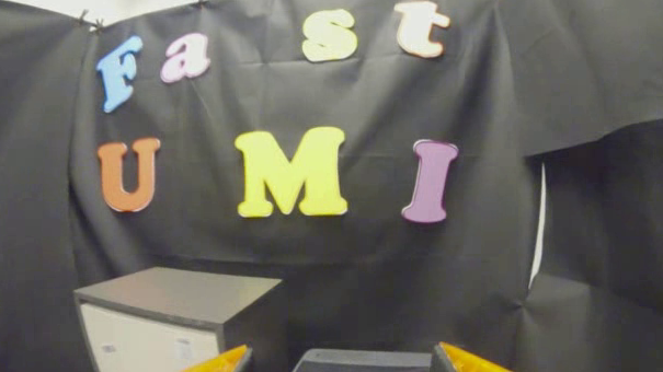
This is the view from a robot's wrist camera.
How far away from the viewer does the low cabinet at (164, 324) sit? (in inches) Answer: 19.9 inches
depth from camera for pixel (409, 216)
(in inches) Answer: 42.5 inches
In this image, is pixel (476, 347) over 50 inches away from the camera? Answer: no
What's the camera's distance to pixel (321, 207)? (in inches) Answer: 43.1 inches
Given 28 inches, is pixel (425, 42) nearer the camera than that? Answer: no
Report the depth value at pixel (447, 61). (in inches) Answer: 41.6 inches
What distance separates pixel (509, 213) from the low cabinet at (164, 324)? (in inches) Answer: 38.2 inches
